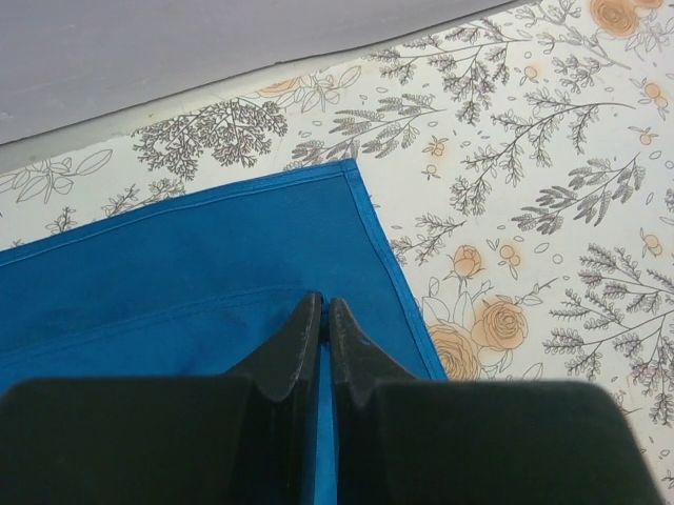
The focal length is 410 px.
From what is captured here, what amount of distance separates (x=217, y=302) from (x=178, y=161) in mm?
79

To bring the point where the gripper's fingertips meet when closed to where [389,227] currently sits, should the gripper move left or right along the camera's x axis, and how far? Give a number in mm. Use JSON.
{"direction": "right", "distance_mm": 35}

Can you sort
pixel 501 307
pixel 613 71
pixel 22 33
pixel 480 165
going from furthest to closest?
pixel 613 71 > pixel 480 165 > pixel 501 307 > pixel 22 33

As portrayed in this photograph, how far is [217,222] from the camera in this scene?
0.213m

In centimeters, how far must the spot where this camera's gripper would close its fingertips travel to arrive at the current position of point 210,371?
7.9

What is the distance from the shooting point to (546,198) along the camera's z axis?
249 mm

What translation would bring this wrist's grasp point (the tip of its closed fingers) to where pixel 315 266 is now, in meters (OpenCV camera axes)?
(-0.006, -0.013, 0.066)

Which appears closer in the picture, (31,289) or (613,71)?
(31,289)

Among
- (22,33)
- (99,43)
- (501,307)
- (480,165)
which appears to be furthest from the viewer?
(480,165)

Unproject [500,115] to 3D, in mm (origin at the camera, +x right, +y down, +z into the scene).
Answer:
(109, -89, 260)

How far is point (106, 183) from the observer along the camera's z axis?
209 millimetres

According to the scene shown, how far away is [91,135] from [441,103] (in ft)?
0.672

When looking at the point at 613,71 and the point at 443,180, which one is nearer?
the point at 443,180

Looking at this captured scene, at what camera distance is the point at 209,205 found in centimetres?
21.4

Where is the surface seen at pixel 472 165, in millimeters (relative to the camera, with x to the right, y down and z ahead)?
(86, -54, 247)

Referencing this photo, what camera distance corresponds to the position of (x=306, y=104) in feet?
0.784

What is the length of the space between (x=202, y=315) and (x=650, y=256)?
0.872ft

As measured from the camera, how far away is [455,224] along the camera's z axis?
23.5 centimetres

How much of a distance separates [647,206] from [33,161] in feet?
1.188

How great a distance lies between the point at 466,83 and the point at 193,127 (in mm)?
170

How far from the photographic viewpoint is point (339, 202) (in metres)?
0.226

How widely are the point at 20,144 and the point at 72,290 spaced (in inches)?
3.63

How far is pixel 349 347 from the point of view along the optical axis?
0.095 metres

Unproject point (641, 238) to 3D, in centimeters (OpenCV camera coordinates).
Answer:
(19.5, -1.1, 25.3)

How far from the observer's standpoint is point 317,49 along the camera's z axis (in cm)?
26.1

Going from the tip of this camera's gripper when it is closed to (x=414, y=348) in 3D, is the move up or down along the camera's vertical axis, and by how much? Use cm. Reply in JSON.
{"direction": "down", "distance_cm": 3.0}

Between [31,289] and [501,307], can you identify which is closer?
[31,289]
